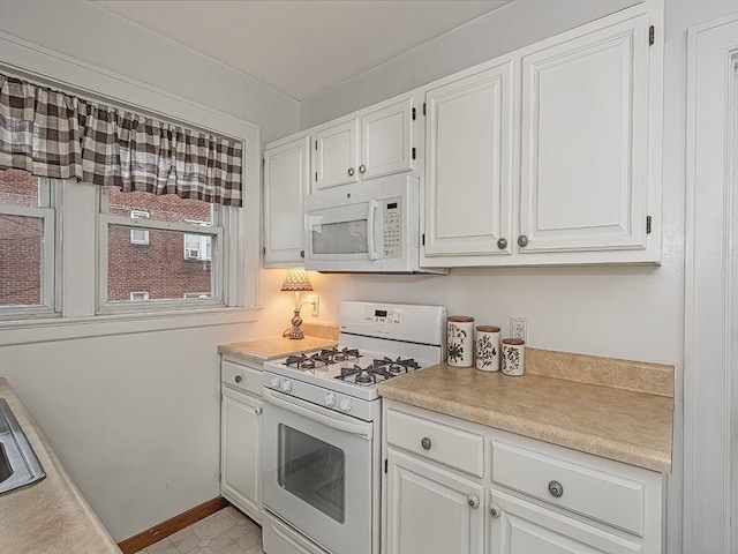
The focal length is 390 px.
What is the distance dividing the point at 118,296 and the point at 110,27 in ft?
4.38

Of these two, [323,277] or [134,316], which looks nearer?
[134,316]

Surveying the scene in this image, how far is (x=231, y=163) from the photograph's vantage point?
242 cm

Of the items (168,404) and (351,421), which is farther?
(168,404)

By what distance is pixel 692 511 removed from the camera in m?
1.37

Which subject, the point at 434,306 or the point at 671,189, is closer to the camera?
the point at 671,189

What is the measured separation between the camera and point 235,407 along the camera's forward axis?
2254 millimetres

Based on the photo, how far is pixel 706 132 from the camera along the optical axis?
1.36 metres

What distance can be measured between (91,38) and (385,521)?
2532 mm

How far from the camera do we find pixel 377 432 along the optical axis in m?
1.54

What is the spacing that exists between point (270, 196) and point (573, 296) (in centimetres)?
186

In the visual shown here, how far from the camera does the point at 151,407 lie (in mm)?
2088

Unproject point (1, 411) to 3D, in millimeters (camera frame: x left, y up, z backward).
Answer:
(1194, -437, -1265)

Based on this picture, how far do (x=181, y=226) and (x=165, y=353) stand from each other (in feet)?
2.39

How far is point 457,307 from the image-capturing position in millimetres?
2020

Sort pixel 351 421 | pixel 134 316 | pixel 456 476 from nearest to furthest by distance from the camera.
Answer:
1. pixel 456 476
2. pixel 351 421
3. pixel 134 316

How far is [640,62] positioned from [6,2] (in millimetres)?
2459

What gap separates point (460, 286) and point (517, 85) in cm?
94

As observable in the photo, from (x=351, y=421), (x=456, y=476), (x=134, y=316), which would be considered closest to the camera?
(x=456, y=476)

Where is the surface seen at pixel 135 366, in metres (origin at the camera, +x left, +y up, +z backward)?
(1.22, -0.47, -2.03)

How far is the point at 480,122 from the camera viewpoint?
1.59 metres

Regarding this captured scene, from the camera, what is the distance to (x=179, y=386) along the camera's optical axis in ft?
7.20

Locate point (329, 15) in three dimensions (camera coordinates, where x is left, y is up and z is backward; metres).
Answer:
(0.20, 1.28, -1.91)
